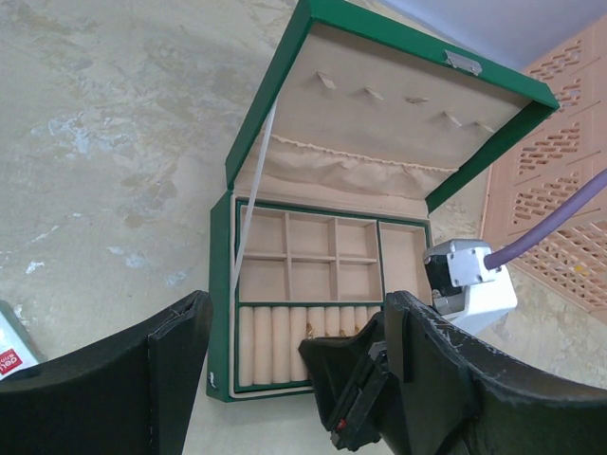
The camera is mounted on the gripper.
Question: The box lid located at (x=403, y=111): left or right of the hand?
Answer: Right

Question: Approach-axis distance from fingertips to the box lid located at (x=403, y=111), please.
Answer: 21.0 centimetres

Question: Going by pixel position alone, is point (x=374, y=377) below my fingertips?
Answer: Yes

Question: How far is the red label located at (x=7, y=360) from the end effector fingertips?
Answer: 24.3 centimetres

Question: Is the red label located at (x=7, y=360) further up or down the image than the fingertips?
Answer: Down

